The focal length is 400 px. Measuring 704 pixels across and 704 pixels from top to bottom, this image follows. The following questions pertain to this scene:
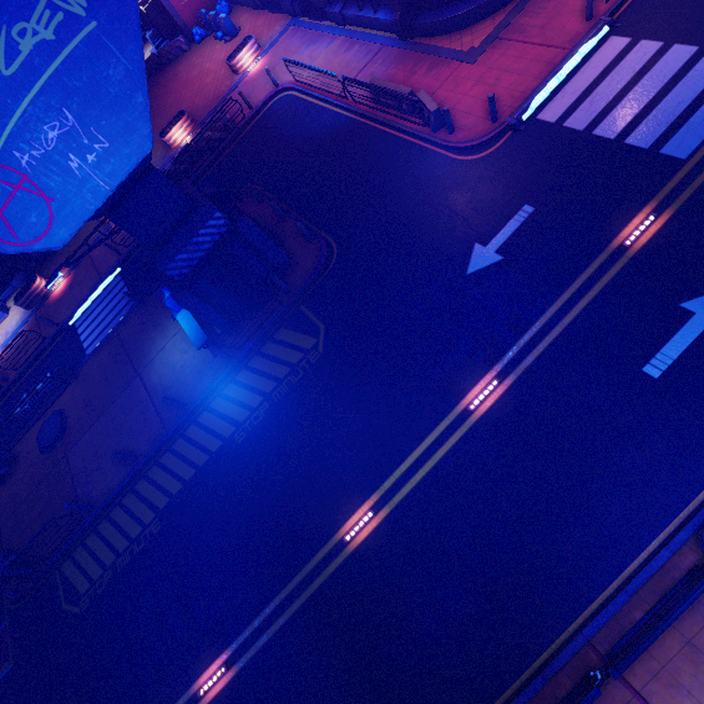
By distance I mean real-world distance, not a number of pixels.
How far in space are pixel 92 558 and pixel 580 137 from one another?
75.4 feet

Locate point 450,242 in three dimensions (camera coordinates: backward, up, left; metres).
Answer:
(-13.62, 3.74, -3.34)

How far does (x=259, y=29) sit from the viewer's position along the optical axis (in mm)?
25744

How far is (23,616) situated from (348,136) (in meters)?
24.2

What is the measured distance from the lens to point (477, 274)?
1273 centimetres

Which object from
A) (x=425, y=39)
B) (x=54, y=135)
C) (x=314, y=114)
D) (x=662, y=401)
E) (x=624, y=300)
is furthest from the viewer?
(x=314, y=114)

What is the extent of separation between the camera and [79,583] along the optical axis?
593 inches

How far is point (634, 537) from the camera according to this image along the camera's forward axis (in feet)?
28.8

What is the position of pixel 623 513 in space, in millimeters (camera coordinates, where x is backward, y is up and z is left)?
(-8997, -3610, -6055)

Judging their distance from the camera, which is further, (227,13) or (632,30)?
(227,13)

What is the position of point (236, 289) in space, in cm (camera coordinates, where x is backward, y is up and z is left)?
(-1535, 242, 449)

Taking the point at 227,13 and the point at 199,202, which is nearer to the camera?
the point at 199,202

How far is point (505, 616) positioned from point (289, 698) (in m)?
6.12

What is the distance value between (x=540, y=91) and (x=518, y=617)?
1625cm

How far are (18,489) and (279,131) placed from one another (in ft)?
71.1

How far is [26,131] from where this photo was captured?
24.5 ft

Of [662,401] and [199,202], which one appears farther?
[199,202]

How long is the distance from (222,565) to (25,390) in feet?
57.3

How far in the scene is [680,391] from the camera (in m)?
9.38

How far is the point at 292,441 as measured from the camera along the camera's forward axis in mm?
13369

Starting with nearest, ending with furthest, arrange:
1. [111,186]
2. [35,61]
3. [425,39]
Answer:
[35,61] → [111,186] → [425,39]

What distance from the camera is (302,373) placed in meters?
14.3

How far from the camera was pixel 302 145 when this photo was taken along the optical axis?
1937 cm
